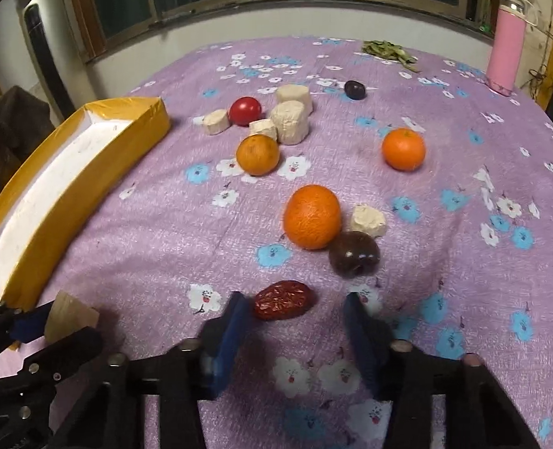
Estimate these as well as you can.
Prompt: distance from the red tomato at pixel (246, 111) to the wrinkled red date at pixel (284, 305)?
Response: About 18.2 cm

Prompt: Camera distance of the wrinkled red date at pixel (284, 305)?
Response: About 11.3 cm

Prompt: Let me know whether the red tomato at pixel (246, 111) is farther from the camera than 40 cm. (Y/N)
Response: N

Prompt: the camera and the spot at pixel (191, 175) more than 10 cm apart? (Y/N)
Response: Y

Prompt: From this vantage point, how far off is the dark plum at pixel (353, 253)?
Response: About 11.9 cm

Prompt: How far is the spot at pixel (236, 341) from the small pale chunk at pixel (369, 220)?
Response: About 9.6 cm

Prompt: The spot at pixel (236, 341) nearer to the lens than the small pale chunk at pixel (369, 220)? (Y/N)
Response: Y

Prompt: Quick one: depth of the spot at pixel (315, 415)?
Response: About 8.8 cm

